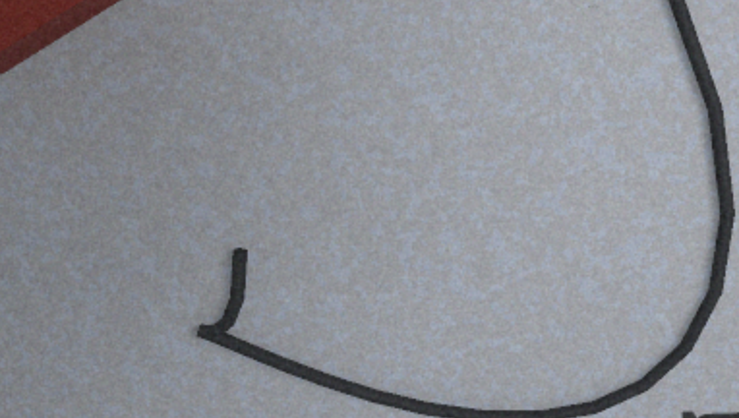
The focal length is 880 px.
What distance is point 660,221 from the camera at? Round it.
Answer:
34 centimetres
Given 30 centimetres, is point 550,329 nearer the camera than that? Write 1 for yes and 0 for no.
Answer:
0
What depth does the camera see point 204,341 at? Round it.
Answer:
37 centimetres
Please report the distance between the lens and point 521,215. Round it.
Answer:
34 centimetres
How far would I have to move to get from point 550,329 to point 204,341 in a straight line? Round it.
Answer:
14 centimetres
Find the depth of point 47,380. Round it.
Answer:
38 centimetres
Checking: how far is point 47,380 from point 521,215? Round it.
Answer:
21 centimetres
